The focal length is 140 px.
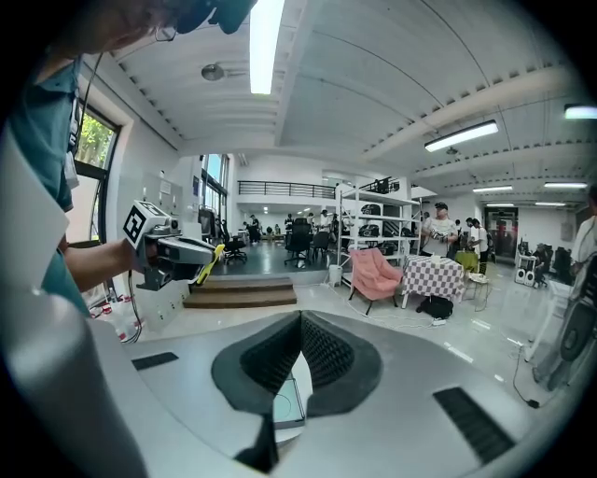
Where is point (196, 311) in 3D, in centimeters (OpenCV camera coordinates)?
(-184.5, 131.4, 204.1)

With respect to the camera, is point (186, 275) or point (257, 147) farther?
point (257, 147)

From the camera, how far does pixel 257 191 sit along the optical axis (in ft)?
19.570

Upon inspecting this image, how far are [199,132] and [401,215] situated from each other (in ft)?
20.100

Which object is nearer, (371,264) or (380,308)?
(380,308)

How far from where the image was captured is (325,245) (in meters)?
4.178

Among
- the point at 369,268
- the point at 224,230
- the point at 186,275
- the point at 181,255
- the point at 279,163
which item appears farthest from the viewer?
the point at 279,163

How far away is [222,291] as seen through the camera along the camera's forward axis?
258.5 cm

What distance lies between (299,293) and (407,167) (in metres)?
5.083

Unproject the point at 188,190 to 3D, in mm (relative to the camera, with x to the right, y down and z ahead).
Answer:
(-3003, -1299, 3170)

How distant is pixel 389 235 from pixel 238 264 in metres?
4.247

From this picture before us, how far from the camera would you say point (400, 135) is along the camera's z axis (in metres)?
2.150

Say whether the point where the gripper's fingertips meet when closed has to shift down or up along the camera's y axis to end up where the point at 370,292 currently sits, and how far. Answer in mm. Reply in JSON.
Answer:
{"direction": "down", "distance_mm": 829}

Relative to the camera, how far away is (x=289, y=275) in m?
3.362

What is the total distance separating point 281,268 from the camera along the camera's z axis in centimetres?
372.7

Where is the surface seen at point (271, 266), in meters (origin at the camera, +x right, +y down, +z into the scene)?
(-0.755, 0.789, 3.864)

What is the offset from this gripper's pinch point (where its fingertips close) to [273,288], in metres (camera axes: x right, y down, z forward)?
(-0.525, 1.020, 2.762)

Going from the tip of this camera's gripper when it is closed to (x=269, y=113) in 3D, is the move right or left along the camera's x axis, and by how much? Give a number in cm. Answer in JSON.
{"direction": "left", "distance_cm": 53.5}

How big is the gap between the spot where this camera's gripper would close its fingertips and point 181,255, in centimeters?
23.1

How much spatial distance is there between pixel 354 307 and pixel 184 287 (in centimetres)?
322.8

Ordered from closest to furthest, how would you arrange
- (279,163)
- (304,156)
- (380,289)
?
(380,289) → (304,156) → (279,163)

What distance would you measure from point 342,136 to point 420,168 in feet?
10.552

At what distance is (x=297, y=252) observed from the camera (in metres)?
4.143

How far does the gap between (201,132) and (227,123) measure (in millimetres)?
668

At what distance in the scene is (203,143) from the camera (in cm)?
248.9

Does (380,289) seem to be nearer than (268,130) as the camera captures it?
Yes

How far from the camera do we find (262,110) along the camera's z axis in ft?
6.411
